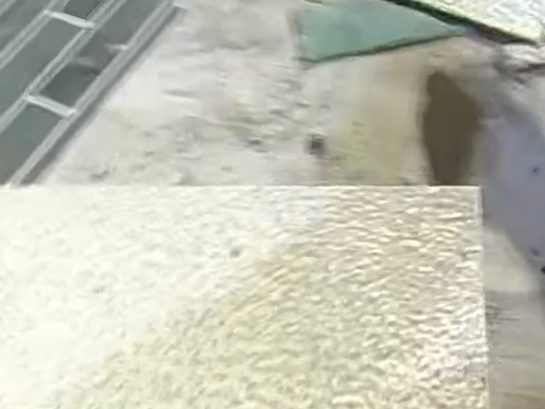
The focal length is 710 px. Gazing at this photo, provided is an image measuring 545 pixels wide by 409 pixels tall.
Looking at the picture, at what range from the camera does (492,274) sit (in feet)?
1.890

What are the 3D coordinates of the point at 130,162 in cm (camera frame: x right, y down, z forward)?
(-12.9, -4.2, 69.9)

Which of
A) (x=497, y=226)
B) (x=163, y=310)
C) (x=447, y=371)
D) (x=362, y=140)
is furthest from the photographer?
(x=362, y=140)

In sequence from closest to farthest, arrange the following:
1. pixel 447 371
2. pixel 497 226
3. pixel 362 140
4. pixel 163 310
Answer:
pixel 447 371 → pixel 163 310 → pixel 497 226 → pixel 362 140

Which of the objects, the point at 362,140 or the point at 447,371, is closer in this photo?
the point at 447,371

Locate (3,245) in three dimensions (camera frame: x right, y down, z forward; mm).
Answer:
(-194, 28, 569)

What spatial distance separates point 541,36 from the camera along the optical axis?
2.228 feet

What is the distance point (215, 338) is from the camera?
498 millimetres

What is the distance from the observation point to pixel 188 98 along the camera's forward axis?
28.70 inches

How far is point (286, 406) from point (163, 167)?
301 mm

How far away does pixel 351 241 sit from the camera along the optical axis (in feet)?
1.693

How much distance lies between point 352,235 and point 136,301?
6.17 inches

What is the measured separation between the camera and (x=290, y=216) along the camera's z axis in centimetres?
53.4

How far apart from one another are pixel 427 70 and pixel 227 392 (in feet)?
1.245

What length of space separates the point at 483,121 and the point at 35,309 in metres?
0.409

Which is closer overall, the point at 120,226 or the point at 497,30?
the point at 120,226

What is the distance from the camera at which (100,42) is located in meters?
0.753

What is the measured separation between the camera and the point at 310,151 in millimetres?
676

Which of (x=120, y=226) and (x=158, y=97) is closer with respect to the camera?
(x=120, y=226)

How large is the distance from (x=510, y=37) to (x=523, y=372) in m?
0.337

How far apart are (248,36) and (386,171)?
0.226 metres

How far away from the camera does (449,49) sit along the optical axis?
0.697 metres

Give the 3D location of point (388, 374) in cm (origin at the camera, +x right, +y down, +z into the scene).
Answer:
(7.6, 10.9, 46.1)
